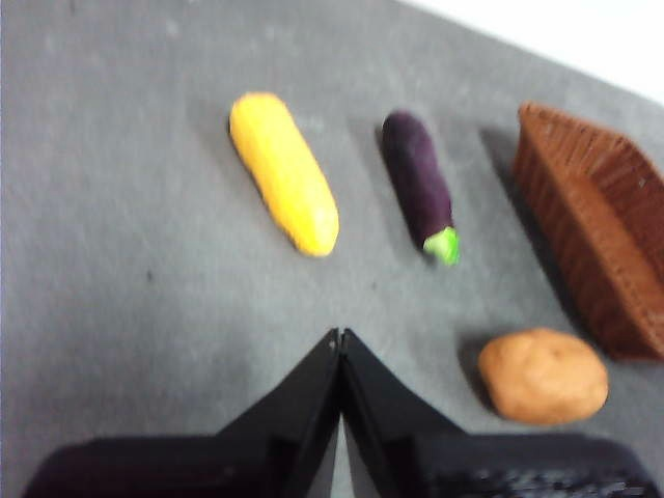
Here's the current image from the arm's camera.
[request] is the eggplant thinner than 0.1 m across
(Y/N)
[reply] Y.
[request] Tell me how far into the scene the eggplant sits, measured from the camera. Measure in m. Reply in plain English.
[reply] Estimated at 0.38 m.
